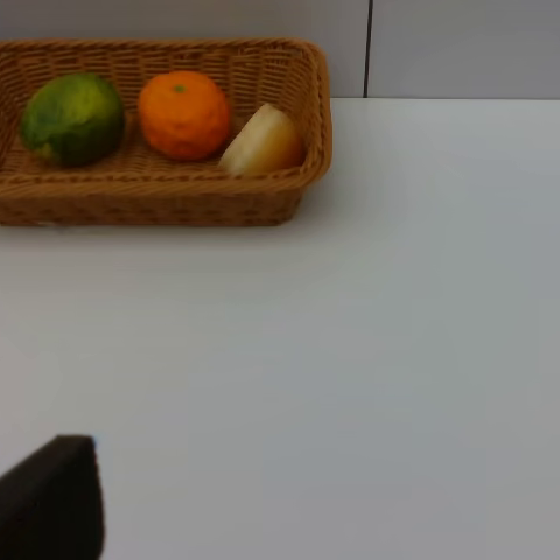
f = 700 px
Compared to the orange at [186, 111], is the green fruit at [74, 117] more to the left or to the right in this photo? left
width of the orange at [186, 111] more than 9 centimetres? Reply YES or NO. NO
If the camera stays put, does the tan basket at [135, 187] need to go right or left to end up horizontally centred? right
